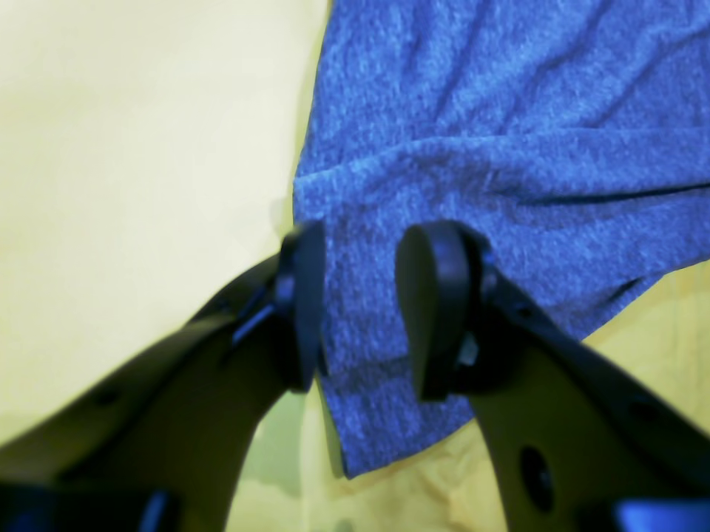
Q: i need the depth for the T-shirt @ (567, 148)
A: Maybe 24.5 cm.
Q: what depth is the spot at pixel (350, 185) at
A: Somewhere near 19.0 cm.
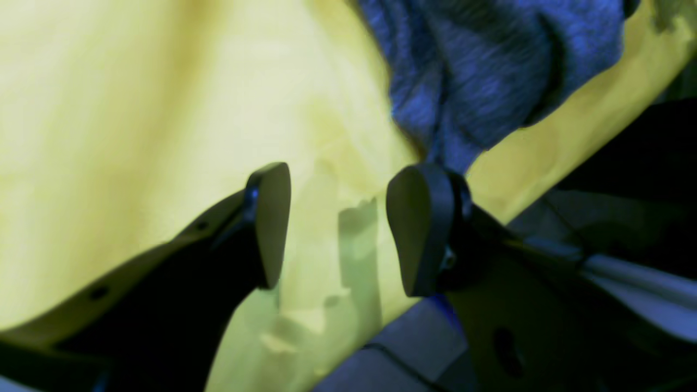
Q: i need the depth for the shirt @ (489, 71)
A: Maybe 12.8 cm.
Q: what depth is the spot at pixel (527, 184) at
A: Somewhere near 18.8 cm.
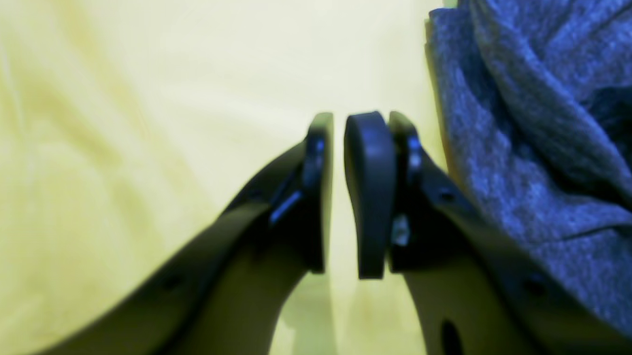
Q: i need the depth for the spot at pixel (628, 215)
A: Maybe 14.2 cm.
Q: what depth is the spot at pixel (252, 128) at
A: Somewhere near 17.6 cm.
